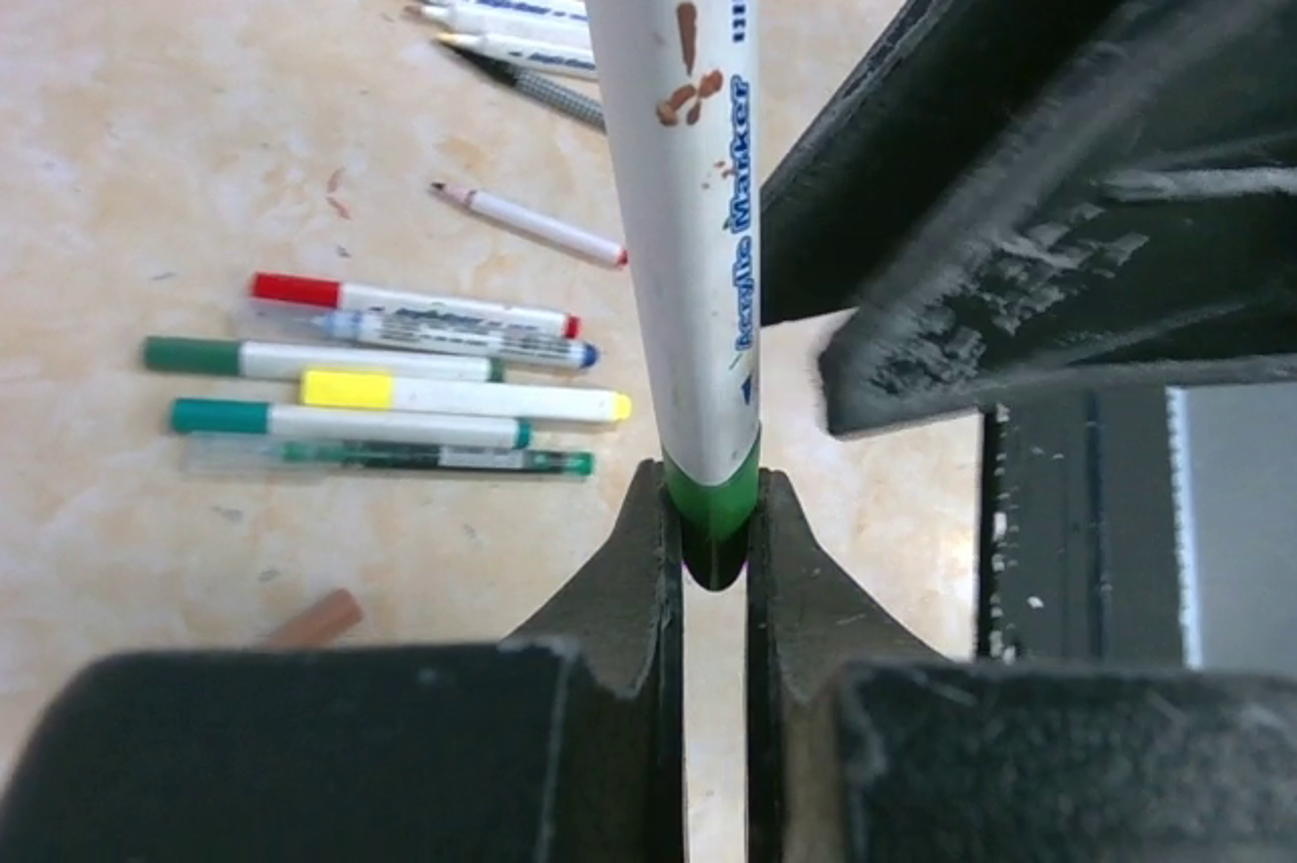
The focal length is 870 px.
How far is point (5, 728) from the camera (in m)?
0.254
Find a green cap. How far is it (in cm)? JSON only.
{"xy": [210, 357], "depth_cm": 30.4}
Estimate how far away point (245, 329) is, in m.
0.318
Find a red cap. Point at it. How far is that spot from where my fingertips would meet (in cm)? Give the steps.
Where the fingertips would meet: at (720, 492), depth ~ 14.9 cm
Red cap: at (293, 289), depth ~ 32.1 cm
Forward = object depth - fingertip depth = 32.1 - 14.9 = 17.2 cm
Right of the fingertips ~ -15.8 cm
Down from the fingertips ~ -5.3 cm
Straight-line distance = sqrt(forward**2 + right**2 + down**2) = sqrt(17.2**2 + (-15.8)**2 + (-5.3)**2) = 23.9 cm
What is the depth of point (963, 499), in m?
0.421
